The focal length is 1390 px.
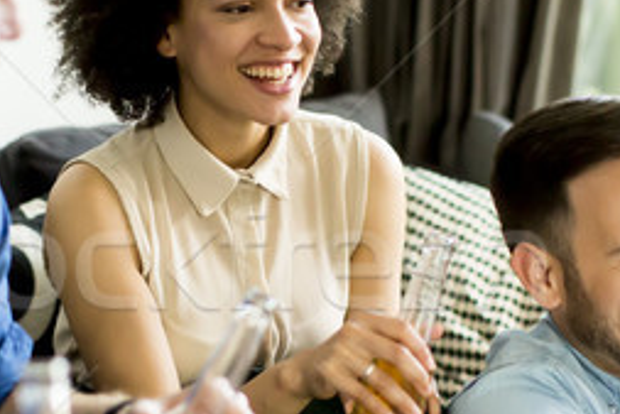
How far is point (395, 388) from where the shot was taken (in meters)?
1.34

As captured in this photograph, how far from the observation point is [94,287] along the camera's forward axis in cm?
164

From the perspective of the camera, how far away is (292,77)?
1832mm

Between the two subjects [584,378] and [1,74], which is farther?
[1,74]

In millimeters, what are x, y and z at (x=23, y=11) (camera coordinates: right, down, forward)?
(-467, -320, 2245)

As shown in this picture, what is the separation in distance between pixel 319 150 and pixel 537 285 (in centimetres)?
42

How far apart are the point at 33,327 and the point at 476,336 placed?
2.13 feet

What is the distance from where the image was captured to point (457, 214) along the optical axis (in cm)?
209

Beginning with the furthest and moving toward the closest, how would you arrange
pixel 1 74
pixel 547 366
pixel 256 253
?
pixel 1 74, pixel 256 253, pixel 547 366

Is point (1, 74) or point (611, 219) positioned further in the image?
point (1, 74)

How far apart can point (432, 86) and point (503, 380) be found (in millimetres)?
1619

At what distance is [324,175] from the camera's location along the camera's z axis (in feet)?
6.24

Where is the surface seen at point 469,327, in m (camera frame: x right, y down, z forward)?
(0.22, 0.17, 1.97)

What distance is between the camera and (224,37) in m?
1.80

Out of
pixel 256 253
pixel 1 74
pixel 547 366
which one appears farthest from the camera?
pixel 1 74

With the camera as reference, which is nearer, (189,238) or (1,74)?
(189,238)

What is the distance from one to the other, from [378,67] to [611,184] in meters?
1.57

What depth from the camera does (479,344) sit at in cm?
195

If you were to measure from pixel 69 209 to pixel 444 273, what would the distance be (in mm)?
558

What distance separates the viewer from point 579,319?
1582mm

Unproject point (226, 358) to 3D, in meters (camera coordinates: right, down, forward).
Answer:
(-0.06, 0.11, 1.02)

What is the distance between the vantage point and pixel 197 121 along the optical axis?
1852 millimetres

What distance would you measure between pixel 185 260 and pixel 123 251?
10 centimetres
